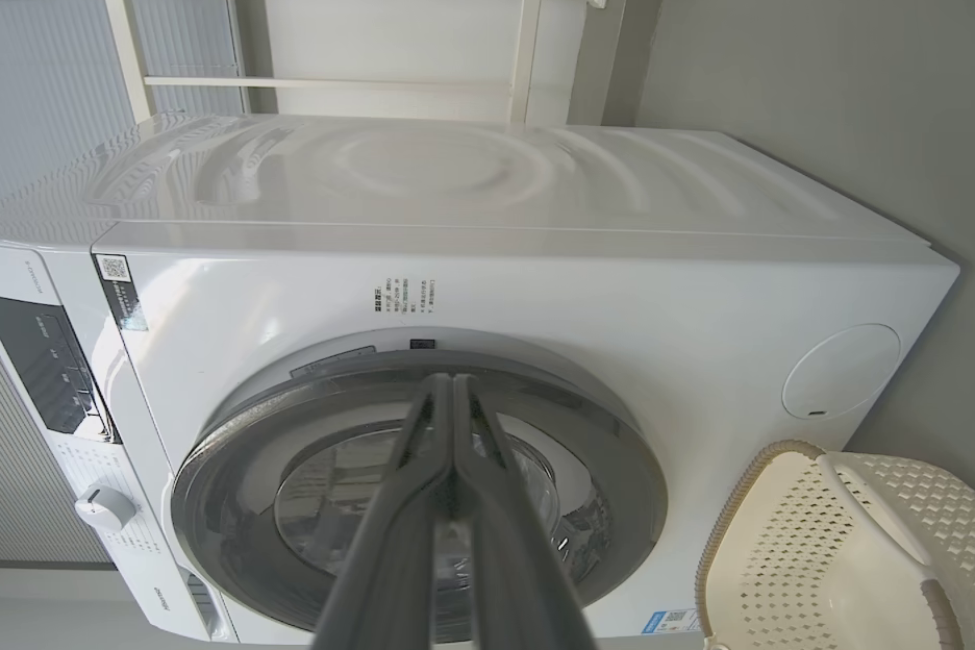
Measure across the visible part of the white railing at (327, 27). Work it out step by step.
True span ≈ 77.1 cm
Edges: (111, 27), (538, 27)
Span in the image = 538 - 111 = 427 px
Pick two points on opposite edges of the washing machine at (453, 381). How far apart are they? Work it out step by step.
True span ≈ 74.7 cm
Edges: (13, 377), (883, 386)
Span in the image = √((883 - 13)² + (386 - 377)²) = 870 px
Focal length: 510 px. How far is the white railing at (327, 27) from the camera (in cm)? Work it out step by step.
Depth = focal length × true span / span in the image = 510 × 77.1 / 427 = 92.1 cm
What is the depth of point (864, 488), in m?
0.354
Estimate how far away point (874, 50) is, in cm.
46.7
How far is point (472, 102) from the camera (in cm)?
105.9
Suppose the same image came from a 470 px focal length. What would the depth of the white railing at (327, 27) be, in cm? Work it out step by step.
Depth = focal length × true span / span in the image = 470 × 77.1 / 427 = 84.9 cm
